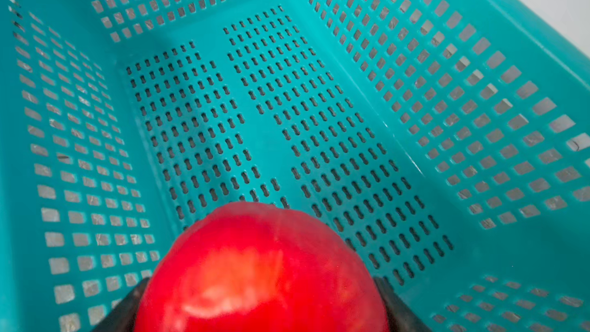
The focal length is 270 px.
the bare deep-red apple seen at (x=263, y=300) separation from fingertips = 3.9 cm
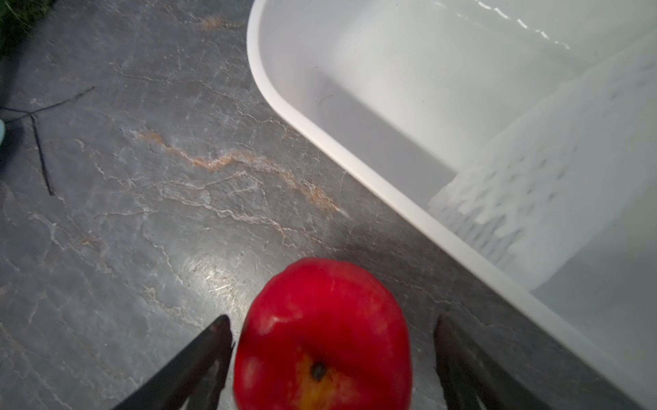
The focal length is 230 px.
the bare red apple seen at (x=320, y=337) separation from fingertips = 1.7 cm
